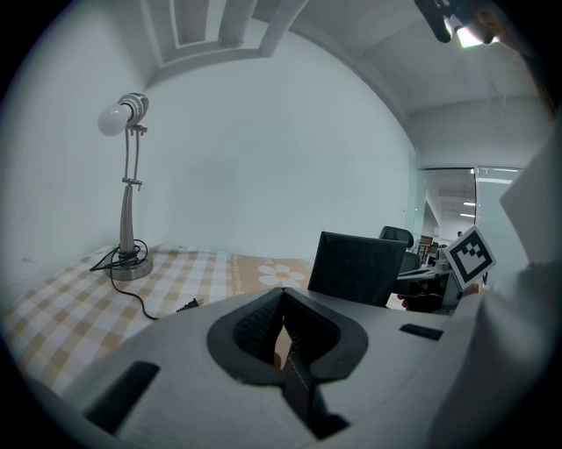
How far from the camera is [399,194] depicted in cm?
113.9

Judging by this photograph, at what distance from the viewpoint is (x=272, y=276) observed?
440 millimetres

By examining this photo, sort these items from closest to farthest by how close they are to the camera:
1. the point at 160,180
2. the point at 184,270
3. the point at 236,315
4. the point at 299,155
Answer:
the point at 236,315
the point at 184,270
the point at 160,180
the point at 299,155

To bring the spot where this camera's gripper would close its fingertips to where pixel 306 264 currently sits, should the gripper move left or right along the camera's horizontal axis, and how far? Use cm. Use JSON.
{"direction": "right", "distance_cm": 11.2}

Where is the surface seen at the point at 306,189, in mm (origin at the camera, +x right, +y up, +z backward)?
(128, 171, -649)

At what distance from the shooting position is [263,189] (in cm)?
56.6

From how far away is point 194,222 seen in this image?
473 millimetres

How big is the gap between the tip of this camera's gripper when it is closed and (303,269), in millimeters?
461

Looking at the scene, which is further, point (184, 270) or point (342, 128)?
point (342, 128)

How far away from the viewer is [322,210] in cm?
70.9

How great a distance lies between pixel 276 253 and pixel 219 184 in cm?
40.4

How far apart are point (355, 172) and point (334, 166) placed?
205mm

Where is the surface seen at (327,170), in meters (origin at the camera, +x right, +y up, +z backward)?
(0.259, 0.298, -0.687)

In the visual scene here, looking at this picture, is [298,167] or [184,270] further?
[298,167]

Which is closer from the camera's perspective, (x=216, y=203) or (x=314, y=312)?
(x=314, y=312)

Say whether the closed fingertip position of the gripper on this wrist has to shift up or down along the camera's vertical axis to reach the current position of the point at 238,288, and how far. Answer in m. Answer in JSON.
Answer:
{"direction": "down", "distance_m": 0.127}

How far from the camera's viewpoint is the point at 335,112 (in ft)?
2.179

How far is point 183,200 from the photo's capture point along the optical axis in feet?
1.457

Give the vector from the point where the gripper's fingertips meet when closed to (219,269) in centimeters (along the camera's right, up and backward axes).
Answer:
(-21.4, -10.3, -30.3)

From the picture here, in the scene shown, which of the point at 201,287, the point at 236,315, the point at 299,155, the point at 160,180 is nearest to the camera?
the point at 236,315

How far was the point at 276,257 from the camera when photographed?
63.5cm

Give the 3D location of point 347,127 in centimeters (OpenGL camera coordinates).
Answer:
(44.5, 64.5, -71.5)

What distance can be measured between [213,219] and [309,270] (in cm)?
45.1

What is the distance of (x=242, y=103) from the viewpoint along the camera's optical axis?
0.463 meters

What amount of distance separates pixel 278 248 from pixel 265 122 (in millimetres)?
602

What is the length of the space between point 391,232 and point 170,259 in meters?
1.559

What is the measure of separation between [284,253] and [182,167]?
1.944 ft
